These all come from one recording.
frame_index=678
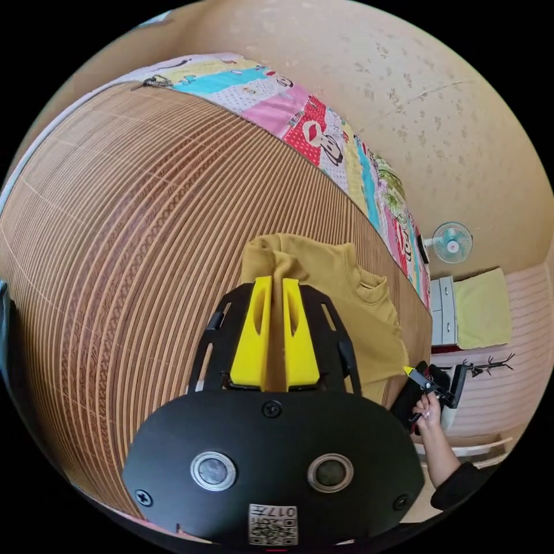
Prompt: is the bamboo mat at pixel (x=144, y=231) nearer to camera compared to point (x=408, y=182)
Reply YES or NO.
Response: YES.

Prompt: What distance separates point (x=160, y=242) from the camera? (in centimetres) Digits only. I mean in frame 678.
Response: 13.2

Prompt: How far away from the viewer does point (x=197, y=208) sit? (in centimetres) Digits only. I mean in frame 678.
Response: 15.8

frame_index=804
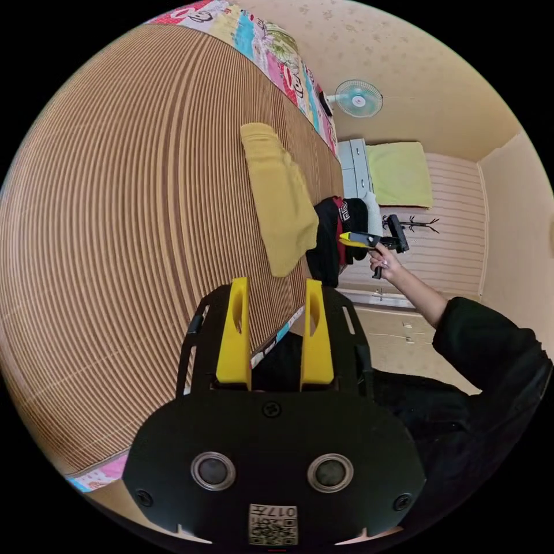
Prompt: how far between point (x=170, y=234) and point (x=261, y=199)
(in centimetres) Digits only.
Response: 21.0

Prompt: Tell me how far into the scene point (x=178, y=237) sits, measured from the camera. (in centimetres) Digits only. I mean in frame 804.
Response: 18.6

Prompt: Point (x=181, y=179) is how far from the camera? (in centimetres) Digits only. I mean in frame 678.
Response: 14.9

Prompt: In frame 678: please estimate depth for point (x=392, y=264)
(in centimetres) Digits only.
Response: 49.6

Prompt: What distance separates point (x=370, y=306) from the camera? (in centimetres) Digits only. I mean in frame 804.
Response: 195.3

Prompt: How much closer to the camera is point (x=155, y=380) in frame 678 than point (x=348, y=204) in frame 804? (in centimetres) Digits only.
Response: 63.6

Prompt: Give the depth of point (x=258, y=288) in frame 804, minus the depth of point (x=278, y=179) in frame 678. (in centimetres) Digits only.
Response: 11.1

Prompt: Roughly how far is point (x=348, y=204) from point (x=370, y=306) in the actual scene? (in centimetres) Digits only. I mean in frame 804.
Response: 163.8

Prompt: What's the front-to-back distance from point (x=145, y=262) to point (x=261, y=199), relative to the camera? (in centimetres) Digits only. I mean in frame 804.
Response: 16.9

